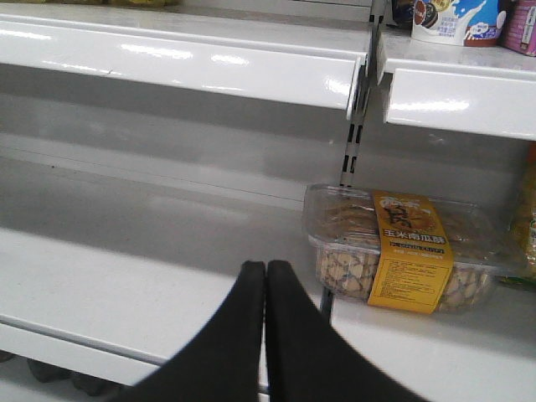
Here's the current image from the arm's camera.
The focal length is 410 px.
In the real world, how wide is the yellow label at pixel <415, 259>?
73 millimetres.
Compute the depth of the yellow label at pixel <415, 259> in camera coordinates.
435 millimetres.
